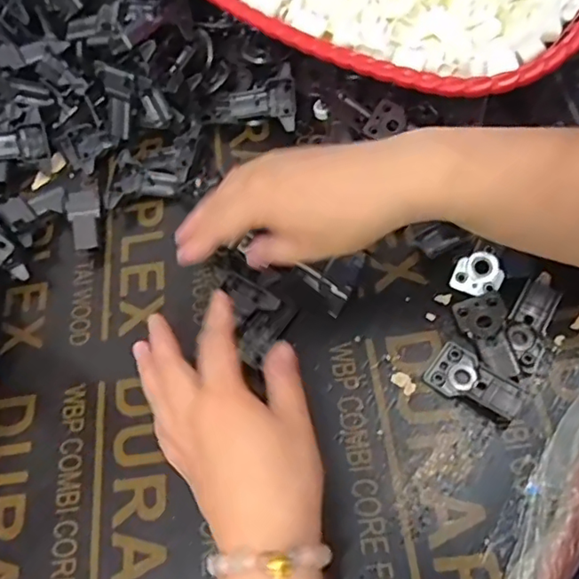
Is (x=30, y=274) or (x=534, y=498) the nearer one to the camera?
(x=534, y=498)

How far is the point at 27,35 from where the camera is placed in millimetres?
523

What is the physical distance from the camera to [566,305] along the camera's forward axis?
381 millimetres

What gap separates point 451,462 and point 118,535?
219 mm

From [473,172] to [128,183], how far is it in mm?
298

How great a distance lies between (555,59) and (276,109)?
0.220 metres

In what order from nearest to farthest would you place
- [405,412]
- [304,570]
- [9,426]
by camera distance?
[304,570] → [405,412] → [9,426]

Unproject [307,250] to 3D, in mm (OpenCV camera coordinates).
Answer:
(11, -23, 334)

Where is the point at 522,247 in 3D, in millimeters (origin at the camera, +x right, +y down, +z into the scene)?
(143, -26, 341)

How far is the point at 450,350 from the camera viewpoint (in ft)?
1.244

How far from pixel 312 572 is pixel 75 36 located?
481 mm

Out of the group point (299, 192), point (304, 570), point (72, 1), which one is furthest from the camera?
point (72, 1)

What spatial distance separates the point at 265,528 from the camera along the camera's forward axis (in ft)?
0.894

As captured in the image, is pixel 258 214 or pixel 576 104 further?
pixel 576 104

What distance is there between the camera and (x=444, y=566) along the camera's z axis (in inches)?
12.81

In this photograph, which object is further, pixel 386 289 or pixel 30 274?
pixel 30 274

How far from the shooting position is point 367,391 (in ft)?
1.238

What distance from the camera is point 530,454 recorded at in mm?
345

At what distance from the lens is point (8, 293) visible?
1.475ft

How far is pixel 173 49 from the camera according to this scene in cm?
50.7

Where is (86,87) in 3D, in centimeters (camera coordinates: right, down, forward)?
(-17.7, -17.6, 48.4)

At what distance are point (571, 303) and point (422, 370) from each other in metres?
0.113
